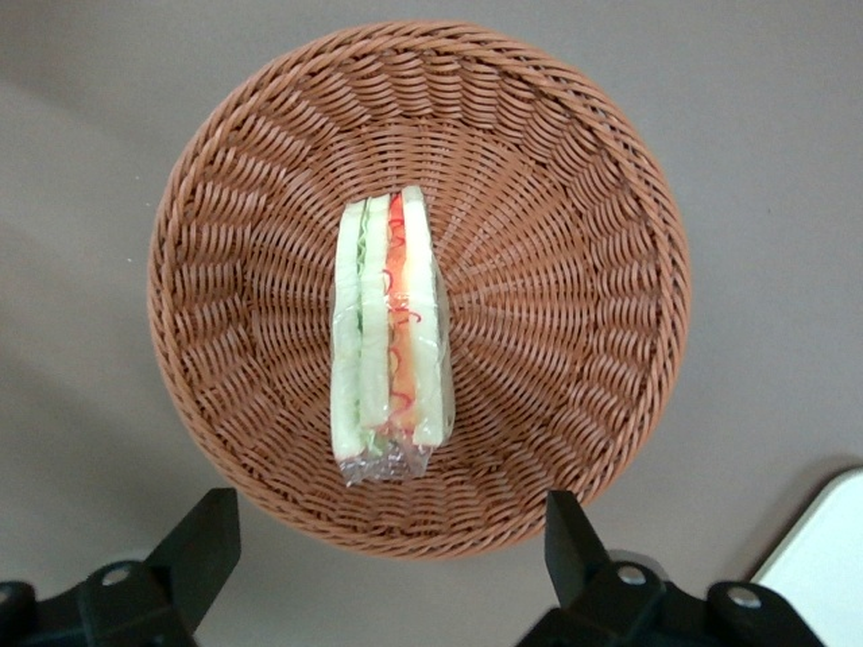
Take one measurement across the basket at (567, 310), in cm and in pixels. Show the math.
Real span ≈ 28.9 cm
Opposite edges: (147, 289), (689, 289)
Span in pixels = 689 - 147 = 542 px
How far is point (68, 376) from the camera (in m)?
0.353
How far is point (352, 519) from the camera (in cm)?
31.4
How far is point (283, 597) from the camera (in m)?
0.378
